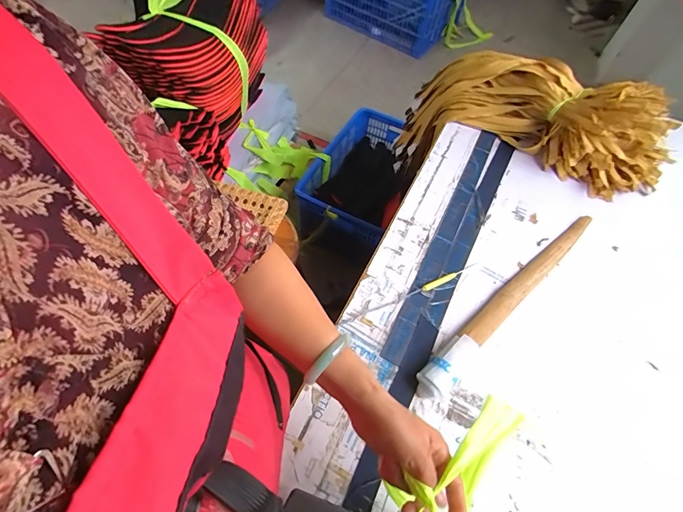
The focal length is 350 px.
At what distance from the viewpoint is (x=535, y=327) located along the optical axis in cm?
64.9

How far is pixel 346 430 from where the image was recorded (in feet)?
1.758

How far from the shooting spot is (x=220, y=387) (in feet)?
0.705

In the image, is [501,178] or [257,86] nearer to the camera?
[501,178]

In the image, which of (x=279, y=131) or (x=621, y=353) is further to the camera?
(x=279, y=131)

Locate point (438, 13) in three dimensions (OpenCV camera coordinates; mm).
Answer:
(572, -1432, 2090)

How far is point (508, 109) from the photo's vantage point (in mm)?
908

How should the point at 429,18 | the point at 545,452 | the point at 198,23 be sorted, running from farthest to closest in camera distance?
the point at 429,18
the point at 198,23
the point at 545,452

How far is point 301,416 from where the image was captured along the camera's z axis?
0.538 meters

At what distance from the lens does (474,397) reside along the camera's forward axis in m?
0.577

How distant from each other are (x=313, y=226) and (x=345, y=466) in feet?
3.558

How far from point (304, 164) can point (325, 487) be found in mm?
1233

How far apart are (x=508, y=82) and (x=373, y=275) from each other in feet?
2.133

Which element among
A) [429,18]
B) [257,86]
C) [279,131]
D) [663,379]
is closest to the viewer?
[663,379]

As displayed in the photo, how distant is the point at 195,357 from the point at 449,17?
274.6 centimetres

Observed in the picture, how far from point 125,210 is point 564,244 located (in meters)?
0.799

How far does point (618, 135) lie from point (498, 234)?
1.148 feet

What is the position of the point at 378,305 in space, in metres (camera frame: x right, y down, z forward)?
(0.067, 0.091, 0.643)

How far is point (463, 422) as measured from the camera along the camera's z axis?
1.823 feet

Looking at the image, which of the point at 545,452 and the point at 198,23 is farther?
the point at 198,23

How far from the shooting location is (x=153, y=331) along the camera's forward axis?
0.192 m

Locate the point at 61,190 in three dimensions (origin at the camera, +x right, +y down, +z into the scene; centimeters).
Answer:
(-13.1, -3.0, 16.0)

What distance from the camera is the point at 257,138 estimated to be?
1497 mm
